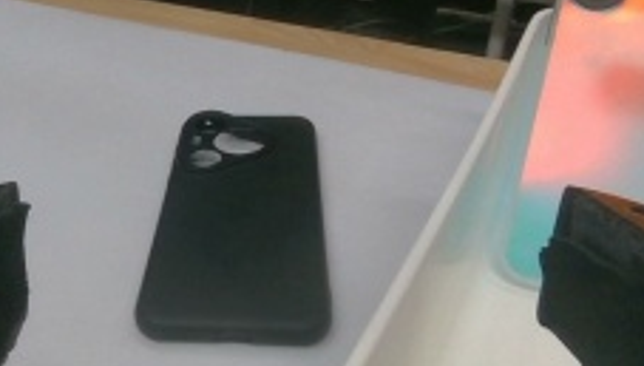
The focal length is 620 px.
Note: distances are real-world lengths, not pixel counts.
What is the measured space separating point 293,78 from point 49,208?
7.66 inches

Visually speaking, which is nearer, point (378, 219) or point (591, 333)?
point (591, 333)

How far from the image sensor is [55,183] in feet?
1.038

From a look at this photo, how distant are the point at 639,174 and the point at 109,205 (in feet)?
0.769

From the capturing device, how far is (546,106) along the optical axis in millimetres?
264

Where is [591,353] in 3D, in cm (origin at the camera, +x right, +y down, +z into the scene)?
(3.7, 2.4, 9.3)

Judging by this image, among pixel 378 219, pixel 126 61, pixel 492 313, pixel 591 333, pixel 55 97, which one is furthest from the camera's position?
pixel 126 61

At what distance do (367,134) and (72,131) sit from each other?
0.585 ft

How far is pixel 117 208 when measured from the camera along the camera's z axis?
0.992 feet

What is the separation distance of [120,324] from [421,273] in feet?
0.474

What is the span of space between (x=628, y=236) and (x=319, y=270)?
179 millimetres

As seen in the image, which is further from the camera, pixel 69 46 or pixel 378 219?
pixel 69 46

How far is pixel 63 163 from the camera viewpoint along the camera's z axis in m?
0.333

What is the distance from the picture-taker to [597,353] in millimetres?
93

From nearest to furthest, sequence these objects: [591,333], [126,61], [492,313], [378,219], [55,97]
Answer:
1. [591,333]
2. [492,313]
3. [378,219]
4. [55,97]
5. [126,61]

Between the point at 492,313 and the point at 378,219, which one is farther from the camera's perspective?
the point at 378,219

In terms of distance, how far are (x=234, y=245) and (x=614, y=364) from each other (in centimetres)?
19.6

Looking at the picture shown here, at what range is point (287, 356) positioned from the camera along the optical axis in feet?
0.770

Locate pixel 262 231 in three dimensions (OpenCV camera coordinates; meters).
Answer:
(-0.027, 0.022, 0.277)

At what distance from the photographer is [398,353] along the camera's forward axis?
14.8 cm

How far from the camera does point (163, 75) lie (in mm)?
426

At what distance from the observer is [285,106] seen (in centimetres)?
39.5

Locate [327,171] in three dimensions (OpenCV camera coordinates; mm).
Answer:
(2, -6, 337)
